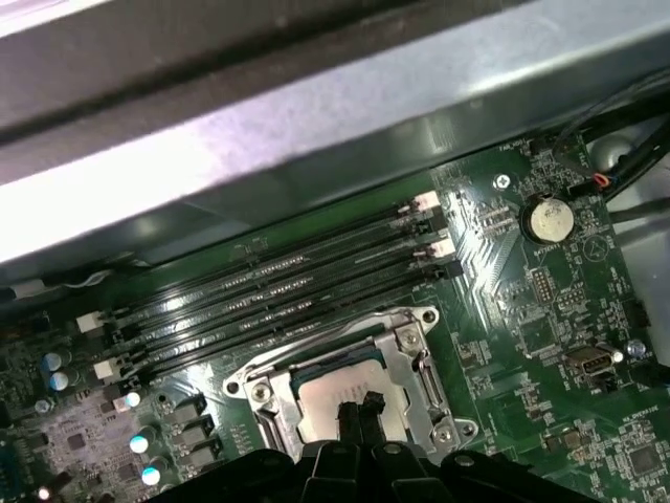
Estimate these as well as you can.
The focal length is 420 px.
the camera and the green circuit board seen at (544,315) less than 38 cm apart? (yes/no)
yes
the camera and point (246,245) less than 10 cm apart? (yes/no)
no
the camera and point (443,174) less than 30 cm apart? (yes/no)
yes
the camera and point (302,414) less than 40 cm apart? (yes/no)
yes
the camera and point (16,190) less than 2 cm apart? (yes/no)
no
